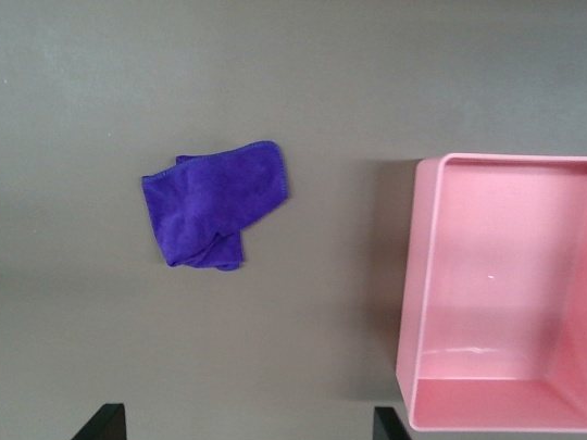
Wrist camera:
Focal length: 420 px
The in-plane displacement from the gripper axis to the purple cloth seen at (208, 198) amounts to 73mm left and 96mm up.
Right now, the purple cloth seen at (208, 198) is 368mm from the gripper tips.
